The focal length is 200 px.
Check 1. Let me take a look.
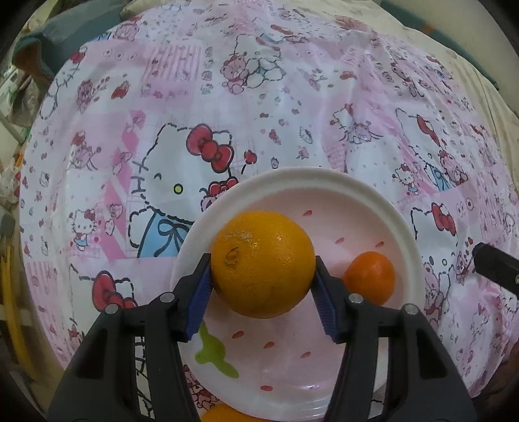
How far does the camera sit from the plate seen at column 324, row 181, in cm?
15.5 cm.

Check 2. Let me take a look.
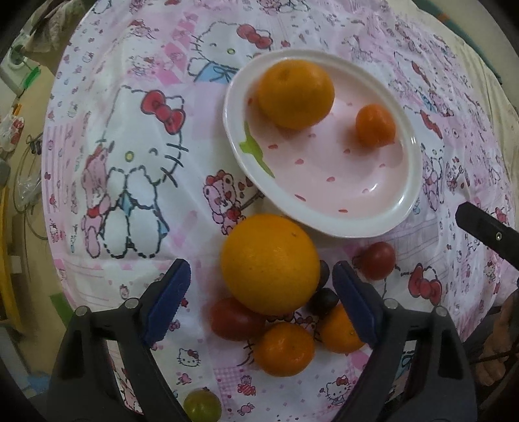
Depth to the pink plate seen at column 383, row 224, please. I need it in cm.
13.7 cm.

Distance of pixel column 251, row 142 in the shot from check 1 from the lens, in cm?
17.5 cm.

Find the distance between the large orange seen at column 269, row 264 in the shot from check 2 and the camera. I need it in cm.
9.8 cm.

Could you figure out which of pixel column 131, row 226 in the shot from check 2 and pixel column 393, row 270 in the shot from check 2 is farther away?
Pixel column 393, row 270 in the shot from check 2.

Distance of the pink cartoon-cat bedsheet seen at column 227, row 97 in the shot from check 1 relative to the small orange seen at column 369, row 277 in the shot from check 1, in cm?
22.5 cm.

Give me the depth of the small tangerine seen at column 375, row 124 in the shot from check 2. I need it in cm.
14.7 cm.

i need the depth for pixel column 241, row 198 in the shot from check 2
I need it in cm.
14.2 cm.

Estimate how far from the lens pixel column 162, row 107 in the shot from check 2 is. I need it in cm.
12.9 cm.

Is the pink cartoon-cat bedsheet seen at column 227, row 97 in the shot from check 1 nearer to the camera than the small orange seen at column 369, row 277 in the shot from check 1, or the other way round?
The small orange.

